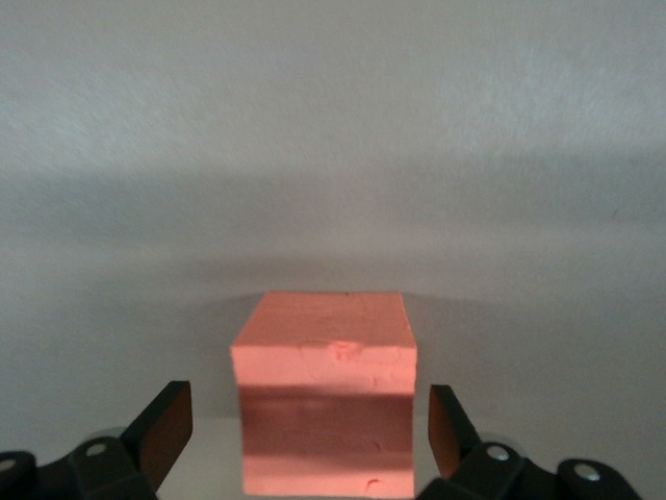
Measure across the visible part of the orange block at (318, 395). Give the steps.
True size: about 5.6 cm
Edge pixels: (239, 395), (413, 395)
Apparent size = 413 - 239 = 174 px
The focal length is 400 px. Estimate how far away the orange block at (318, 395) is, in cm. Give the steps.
Distance = focal length * true size / apparent size = 400 * 5.6 / 174 = 12.9 cm
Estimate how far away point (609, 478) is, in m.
0.094
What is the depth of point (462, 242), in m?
0.174
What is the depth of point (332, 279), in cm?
18.1
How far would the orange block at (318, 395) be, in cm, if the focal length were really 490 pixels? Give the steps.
Distance = focal length * true size / apparent size = 490 * 5.6 / 174 = 15.8 cm
